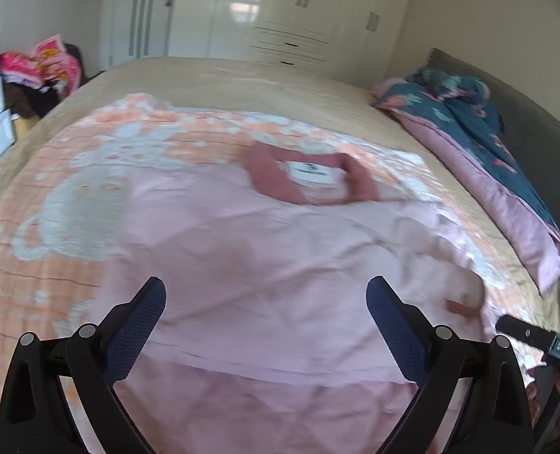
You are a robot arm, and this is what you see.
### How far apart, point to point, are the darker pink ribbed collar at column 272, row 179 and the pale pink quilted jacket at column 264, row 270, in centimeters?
18.3 cm.

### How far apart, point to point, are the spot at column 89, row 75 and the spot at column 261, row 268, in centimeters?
317.4 cm.

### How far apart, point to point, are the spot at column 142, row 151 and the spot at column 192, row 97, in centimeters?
35.5 cm.

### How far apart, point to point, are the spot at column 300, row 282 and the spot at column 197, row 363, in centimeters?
10.6 cm.

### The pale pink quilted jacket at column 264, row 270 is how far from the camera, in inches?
7.9 in.

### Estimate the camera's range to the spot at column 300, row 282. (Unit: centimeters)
19.8 cm.

